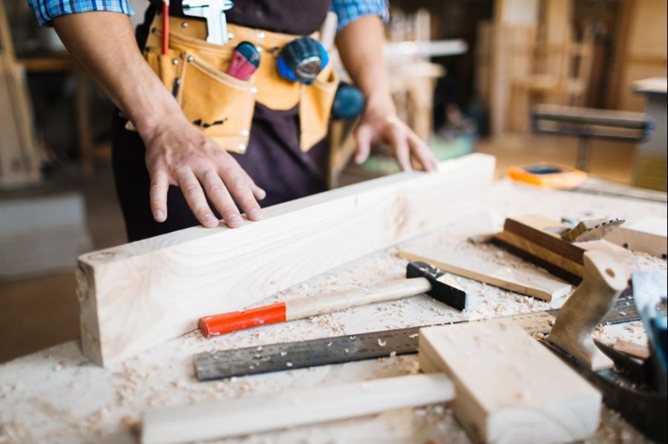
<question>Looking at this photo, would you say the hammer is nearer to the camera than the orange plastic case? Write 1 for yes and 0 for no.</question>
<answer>1</answer>
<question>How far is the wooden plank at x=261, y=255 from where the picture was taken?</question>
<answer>approx. 1024 millimeters</answer>
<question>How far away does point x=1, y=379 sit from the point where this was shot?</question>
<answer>approx. 882 millimeters</answer>
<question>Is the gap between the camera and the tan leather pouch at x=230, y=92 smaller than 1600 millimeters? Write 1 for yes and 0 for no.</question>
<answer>1</answer>
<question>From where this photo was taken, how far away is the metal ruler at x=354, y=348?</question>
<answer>approx. 918 millimeters</answer>
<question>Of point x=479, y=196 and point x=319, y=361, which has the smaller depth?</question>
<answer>point x=319, y=361</answer>
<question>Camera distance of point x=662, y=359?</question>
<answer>approx. 800 millimeters</answer>
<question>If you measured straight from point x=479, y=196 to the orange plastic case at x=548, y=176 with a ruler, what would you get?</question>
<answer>approx. 218 millimeters</answer>
